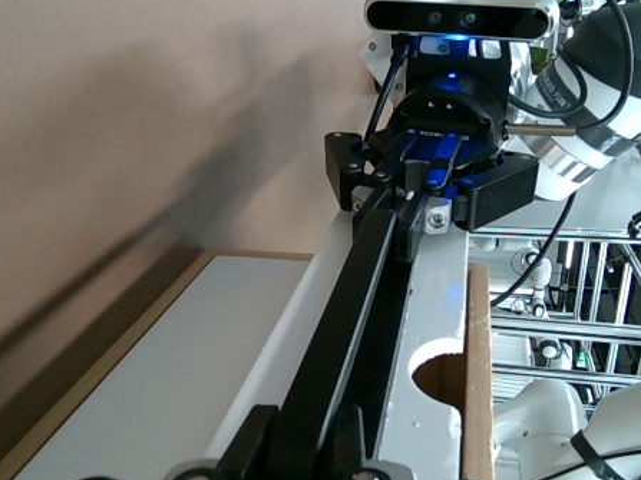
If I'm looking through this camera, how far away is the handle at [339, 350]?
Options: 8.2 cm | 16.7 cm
16.7 cm
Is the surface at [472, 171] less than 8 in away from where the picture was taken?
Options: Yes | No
No
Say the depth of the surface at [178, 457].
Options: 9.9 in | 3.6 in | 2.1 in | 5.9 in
9.9 in
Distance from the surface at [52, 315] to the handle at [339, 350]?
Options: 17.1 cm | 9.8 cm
17.1 cm
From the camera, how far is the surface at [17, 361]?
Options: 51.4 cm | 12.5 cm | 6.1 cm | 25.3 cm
25.3 cm
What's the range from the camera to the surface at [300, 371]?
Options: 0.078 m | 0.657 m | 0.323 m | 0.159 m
0.159 m
